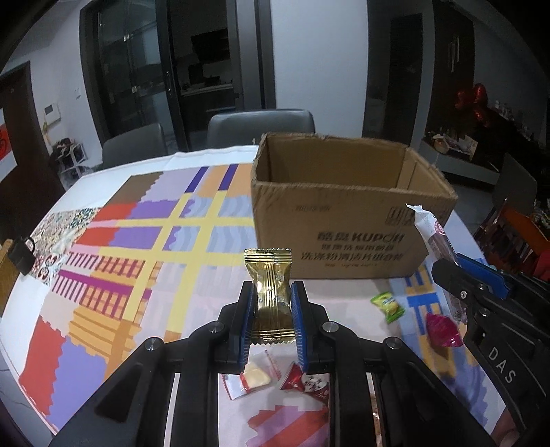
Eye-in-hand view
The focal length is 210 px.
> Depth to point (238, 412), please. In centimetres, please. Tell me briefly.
16.4 centimetres or so.
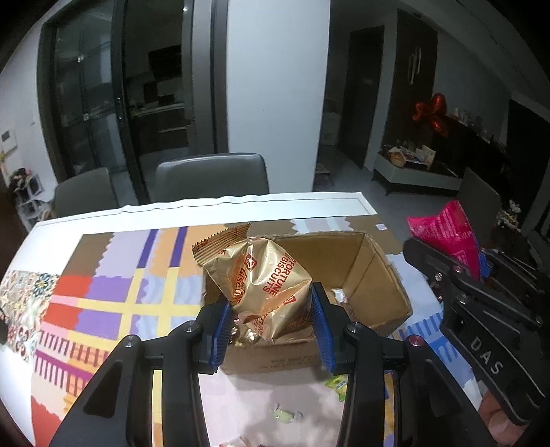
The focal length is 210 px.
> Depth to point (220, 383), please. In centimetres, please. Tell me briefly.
25.4 centimetres or so.
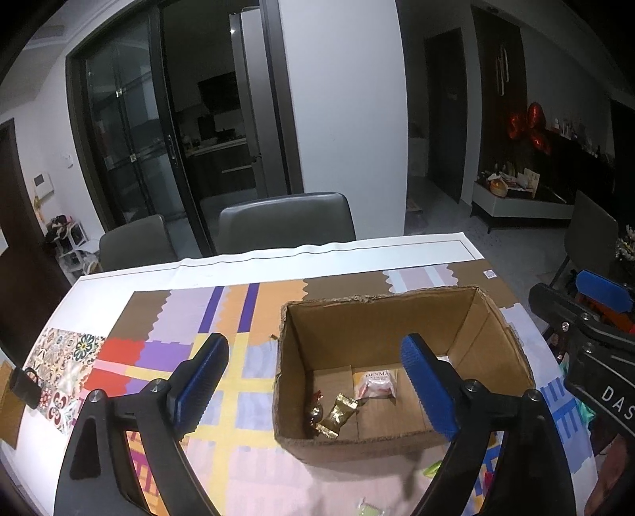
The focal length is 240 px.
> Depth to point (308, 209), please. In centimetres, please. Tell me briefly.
63.3 centimetres or so.
